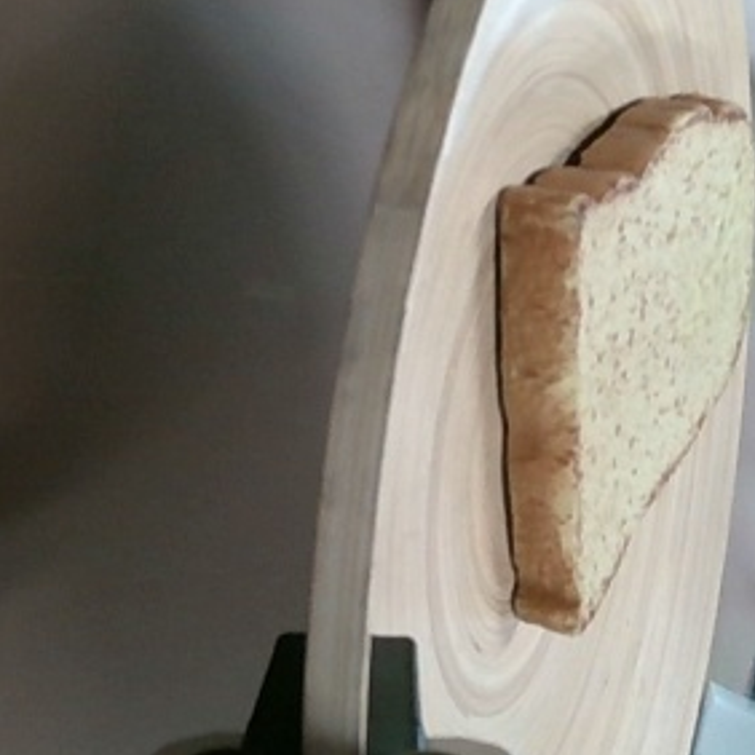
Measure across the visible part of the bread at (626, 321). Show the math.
Actual span: about 11.4 cm
Edges: (626, 105), (626, 542)
Apparent span = 542 - 105 = 437 px
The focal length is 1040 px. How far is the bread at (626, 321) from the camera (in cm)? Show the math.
Distance = focal length * actual span / apparent span = 1040 * 11.4 / 437 = 27.1 cm
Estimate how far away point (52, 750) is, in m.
0.25
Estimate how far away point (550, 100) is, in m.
0.23
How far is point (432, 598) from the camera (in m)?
0.22
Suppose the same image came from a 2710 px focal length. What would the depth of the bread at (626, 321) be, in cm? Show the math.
Distance = focal length * actual span / apparent span = 2710 * 11.4 / 437 = 70.7 cm
